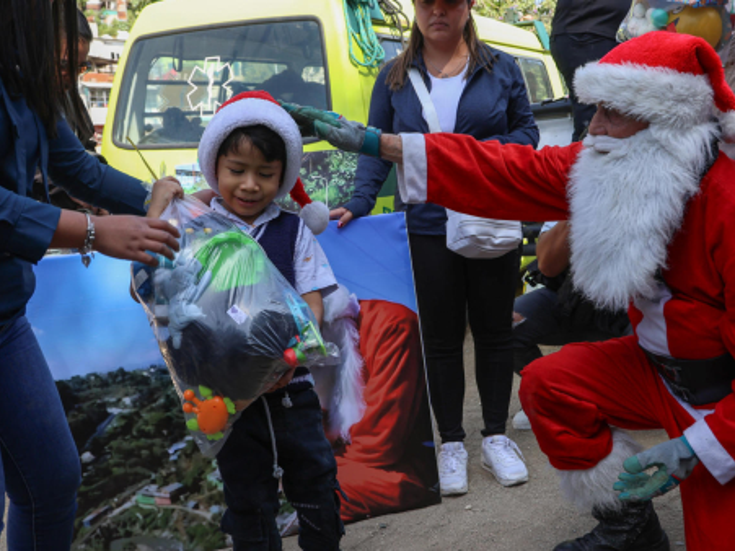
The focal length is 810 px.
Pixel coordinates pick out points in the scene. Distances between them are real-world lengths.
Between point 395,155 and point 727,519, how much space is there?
1.25m

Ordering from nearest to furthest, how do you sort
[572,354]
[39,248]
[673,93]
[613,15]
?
[39,248], [673,93], [572,354], [613,15]

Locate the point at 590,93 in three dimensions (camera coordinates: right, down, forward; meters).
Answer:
(0.56, -0.45, 1.99)

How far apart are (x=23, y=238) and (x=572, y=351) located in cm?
148

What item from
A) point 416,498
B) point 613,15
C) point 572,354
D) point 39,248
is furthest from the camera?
point 613,15

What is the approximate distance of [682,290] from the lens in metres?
2.01

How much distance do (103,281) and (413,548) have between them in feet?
4.63

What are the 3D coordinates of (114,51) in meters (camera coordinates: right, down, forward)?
(-6.99, -6.23, 22.98)

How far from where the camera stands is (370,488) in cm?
285

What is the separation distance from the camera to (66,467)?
193 cm

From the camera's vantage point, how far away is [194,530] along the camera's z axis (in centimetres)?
271

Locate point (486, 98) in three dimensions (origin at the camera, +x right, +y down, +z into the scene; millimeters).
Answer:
(460, -683, 3107)

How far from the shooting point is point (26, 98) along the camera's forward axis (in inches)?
69.7

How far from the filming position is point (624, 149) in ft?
6.52

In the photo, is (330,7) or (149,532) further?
(330,7)

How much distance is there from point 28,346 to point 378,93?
1812mm

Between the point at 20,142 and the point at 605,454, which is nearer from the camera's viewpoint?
the point at 20,142

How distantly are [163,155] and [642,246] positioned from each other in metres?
3.20

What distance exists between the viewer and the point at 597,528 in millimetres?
2364

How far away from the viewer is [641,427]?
7.42 ft

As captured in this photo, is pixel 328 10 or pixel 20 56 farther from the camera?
pixel 328 10

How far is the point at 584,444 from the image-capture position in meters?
2.15

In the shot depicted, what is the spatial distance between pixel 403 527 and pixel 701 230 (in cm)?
146
